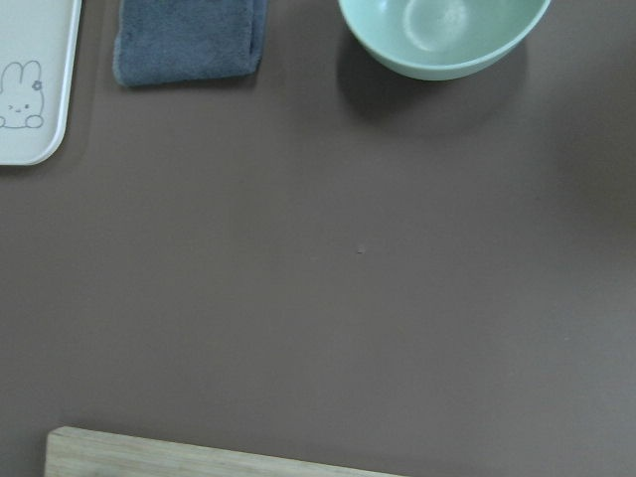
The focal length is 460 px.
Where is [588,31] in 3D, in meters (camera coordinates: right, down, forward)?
(0.192, -0.147, 0.326)

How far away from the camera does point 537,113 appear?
1.073 feet

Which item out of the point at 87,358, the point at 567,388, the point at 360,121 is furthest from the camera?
the point at 87,358

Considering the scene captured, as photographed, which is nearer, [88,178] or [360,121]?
[360,121]

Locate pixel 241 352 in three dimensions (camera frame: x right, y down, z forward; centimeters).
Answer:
(-5.9, 8.8, 35.2)

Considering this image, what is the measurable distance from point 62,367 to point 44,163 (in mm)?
179

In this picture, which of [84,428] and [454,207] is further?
[84,428]

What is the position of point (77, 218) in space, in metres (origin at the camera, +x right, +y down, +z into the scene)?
(-0.209, -0.016, 0.396)

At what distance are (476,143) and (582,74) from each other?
3.42 inches

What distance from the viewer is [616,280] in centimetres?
30.4

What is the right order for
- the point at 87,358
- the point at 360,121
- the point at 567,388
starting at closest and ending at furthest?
1. the point at 567,388
2. the point at 360,121
3. the point at 87,358

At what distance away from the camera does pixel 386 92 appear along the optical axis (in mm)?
351

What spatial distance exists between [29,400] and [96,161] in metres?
0.210

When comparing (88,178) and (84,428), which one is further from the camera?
(88,178)

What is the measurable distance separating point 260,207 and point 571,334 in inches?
9.39

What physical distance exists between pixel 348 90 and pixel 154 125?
166mm

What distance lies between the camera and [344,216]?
347 mm

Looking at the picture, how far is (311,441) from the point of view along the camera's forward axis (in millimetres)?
333

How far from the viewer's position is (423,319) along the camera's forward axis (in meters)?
0.327

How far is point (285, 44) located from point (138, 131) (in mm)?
145

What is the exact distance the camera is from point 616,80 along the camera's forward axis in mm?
318

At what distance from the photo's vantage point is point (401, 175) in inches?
13.45

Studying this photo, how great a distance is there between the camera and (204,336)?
0.360m
